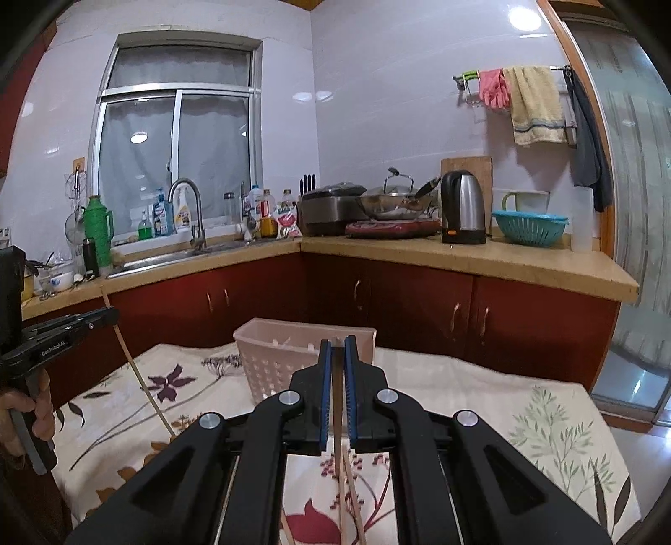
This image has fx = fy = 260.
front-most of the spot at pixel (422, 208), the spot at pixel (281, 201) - the spot at pixel (422, 208)
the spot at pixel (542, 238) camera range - 23.9 inches
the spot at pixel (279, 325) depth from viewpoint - 14.1 inches
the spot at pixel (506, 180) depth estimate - 33.3 inches
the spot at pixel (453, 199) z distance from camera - 26.4 inches
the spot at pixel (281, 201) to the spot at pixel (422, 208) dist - 30.8 inches
